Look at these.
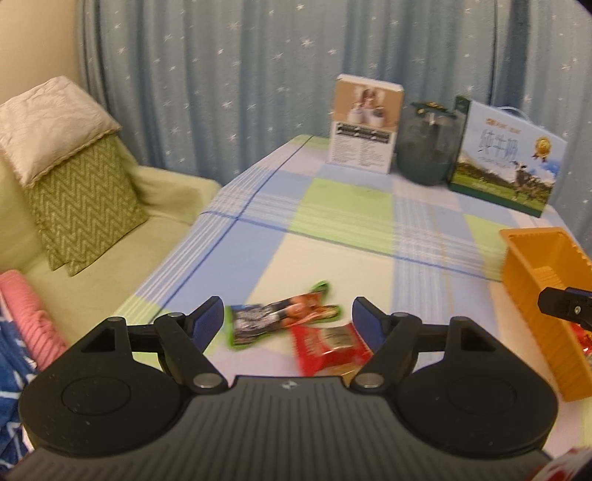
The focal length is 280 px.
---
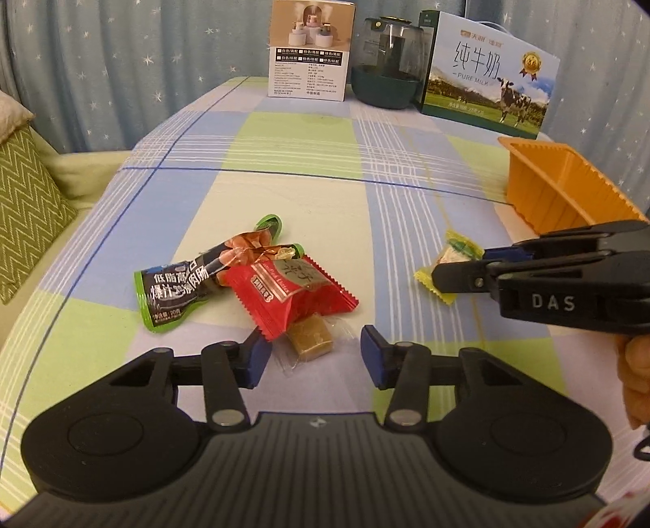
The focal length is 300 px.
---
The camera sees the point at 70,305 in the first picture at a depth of 60.6 cm.
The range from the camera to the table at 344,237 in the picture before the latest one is 37.2 cm.
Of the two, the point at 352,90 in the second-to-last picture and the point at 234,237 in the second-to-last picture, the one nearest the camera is the point at 234,237 in the second-to-last picture.
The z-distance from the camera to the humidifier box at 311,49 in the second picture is 41.3 cm.
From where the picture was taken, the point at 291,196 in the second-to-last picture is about 44.9 cm away.
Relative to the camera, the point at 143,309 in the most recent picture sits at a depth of 15.4 cm.
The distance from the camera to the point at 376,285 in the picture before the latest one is 30.6 cm.
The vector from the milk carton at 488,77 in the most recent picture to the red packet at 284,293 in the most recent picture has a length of 53.9 cm.
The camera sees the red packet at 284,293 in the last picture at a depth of 15.2 cm.
